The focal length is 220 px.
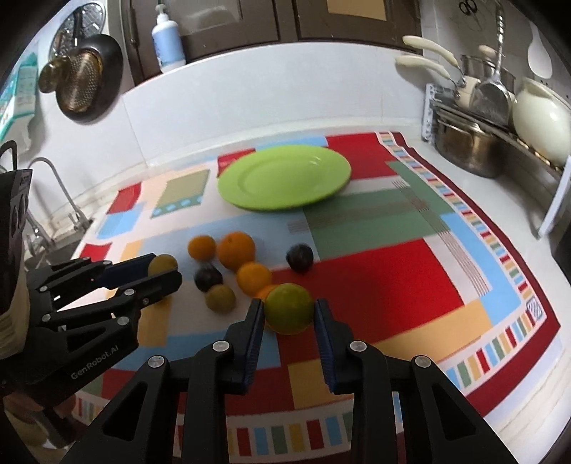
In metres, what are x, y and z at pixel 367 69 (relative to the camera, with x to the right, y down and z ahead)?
(0.176, -0.395, 0.353)

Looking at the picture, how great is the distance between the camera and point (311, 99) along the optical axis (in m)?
0.402

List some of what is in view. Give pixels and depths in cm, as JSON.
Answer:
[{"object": "green fruit", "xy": [288, 313], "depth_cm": 11.2}, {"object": "empty green plate", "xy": [284, 177], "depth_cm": 35.8}]

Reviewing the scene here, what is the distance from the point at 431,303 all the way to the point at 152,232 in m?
0.395

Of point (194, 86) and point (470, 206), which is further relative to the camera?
point (194, 86)

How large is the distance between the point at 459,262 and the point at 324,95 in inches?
16.57

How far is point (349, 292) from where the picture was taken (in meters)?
0.200

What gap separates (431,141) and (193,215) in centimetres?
59.9

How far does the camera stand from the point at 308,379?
0.149 metres

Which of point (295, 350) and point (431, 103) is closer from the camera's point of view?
point (295, 350)

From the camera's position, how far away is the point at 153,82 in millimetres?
302

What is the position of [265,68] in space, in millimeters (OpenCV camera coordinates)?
(-48, -362, 339)

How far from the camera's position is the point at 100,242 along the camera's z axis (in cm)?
31.6

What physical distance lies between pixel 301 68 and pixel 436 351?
0.515 m

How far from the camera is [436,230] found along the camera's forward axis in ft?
0.790

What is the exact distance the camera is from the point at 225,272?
0.234m

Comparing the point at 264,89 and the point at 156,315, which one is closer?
the point at 156,315

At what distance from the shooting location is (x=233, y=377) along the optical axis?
2.57 inches
